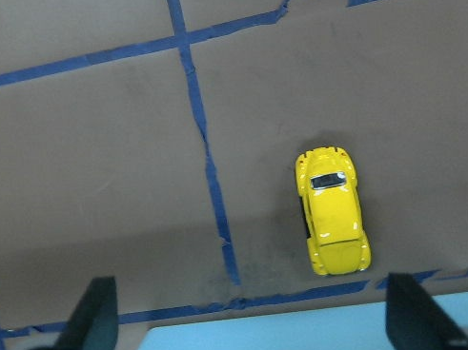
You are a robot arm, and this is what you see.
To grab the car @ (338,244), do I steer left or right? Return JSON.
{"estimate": "right"}
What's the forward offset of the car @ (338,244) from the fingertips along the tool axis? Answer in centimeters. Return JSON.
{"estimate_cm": 17.4}
